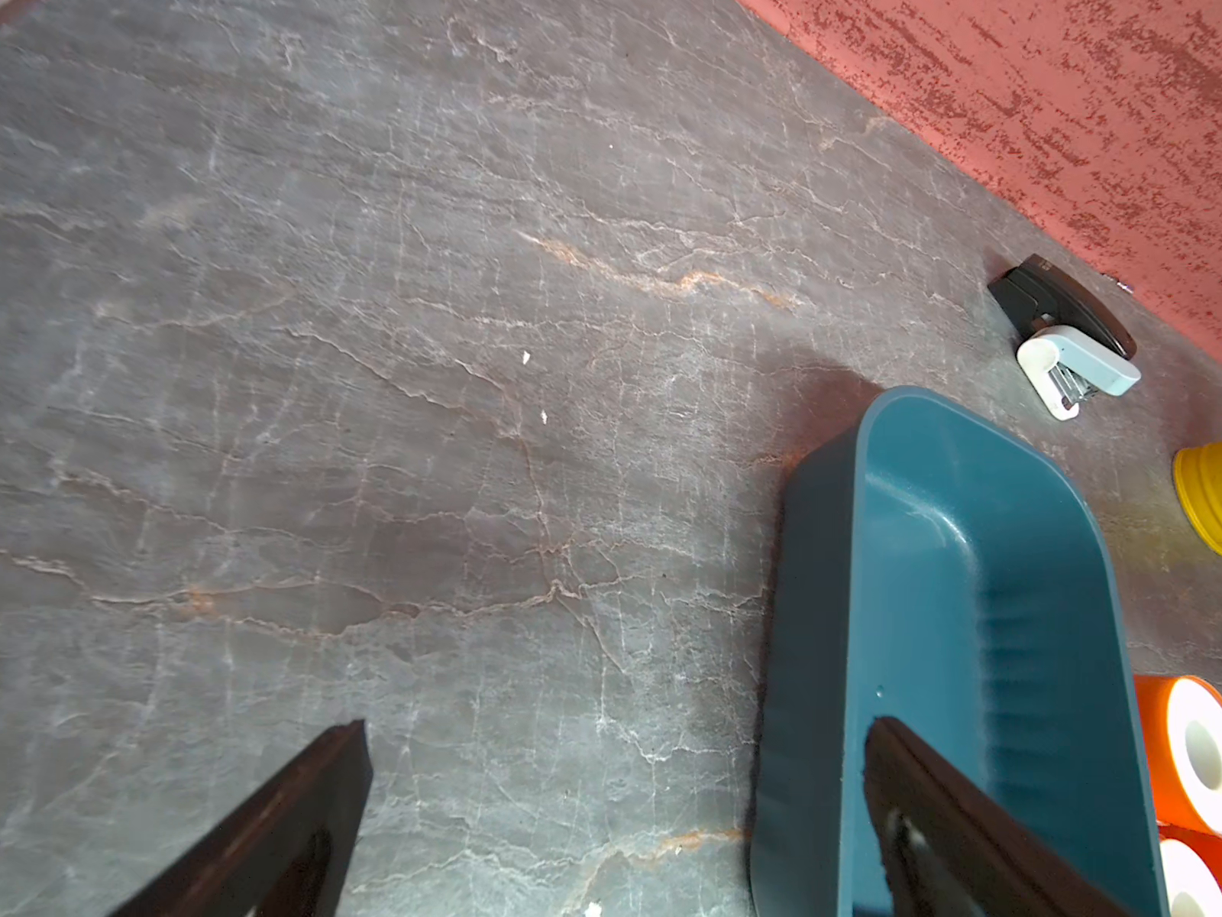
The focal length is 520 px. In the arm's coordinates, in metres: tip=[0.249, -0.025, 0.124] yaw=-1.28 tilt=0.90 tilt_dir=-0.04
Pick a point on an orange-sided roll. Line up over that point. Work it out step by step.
Orange-sided roll: at (1200, 766)
Where the gripper would land: (497, 705)
Gap right in the picture ≈ 0.362 m
Gap up in the picture ≈ -0.036 m
Picture right, in the arm's axes = (cos(yaw), sin(yaw)) = (cos(-1.28), sin(-1.28)) = (0.287, -0.958)
Picture up, in the arm's axes = (-sin(yaw), cos(yaw)) = (0.958, 0.287)
Move = gap right · picture right + gap up · picture up = 0.362 · (0.287, -0.958) + (-0.036) · (0.958, 0.287) = (0.069, -0.357) m
New position = tip + move = (0.249, -0.025) + (0.069, -0.357) = (0.318, -0.382) m
Length of the move = √(0.069² + (-0.357)²) = 0.364 m
Already lined up (within 0.02 m)? 0.364 ≥ 0.02, so no
